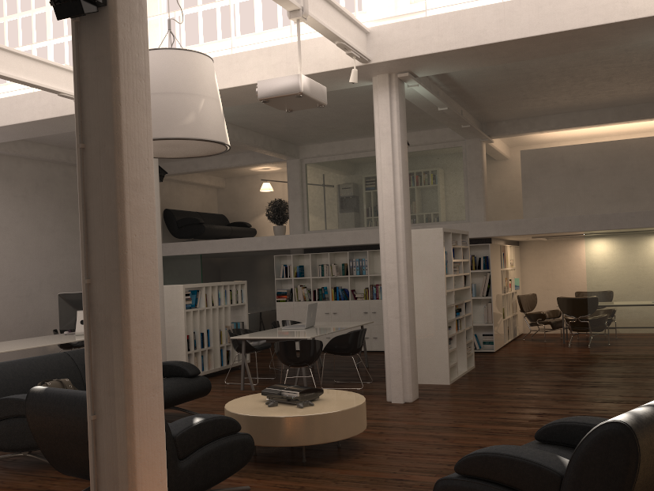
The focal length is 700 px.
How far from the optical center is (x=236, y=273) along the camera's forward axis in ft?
78.0

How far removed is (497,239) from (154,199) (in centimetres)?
1291

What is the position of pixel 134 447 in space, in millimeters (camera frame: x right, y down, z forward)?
(-1323, 1391, 4785)

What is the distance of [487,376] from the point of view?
498 inches

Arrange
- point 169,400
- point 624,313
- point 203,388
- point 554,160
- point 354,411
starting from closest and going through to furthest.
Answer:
point 354,411, point 169,400, point 203,388, point 624,313, point 554,160

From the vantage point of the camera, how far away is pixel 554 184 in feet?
53.7

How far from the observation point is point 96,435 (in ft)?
16.0

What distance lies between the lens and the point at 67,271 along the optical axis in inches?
692

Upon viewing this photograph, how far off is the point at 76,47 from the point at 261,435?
425cm

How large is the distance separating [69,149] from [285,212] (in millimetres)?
5782

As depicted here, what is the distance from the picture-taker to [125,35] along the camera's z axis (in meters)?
4.96

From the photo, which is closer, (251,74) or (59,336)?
(251,74)

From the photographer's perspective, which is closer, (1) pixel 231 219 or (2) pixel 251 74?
(2) pixel 251 74

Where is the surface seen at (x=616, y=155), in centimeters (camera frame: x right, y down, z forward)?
(653, -203, 1584)

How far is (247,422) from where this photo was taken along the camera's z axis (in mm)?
7387

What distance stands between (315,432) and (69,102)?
808cm

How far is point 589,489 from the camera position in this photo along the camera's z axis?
161 inches

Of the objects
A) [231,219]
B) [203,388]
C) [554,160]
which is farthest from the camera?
[231,219]

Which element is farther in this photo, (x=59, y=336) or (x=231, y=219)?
(x=231, y=219)

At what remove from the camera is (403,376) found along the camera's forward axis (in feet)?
34.7

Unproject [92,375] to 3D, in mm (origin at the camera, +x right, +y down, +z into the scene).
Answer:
(-1642, 905, 4875)

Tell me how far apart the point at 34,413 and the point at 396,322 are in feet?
18.8

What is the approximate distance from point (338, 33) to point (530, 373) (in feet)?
23.8
